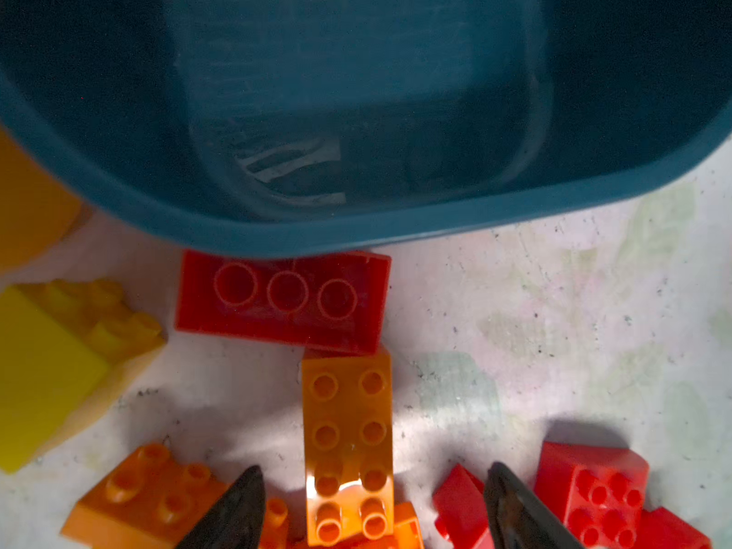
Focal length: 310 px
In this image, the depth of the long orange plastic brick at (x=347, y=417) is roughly 10 cm.
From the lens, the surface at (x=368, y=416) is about 10 cm away.
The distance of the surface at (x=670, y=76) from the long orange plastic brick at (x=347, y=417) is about 13 cm.
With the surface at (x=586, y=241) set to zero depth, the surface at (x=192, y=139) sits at -3 cm.
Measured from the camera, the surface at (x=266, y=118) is 11 cm away.
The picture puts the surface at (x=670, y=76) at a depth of 8 cm.
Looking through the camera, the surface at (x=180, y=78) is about 11 cm away.
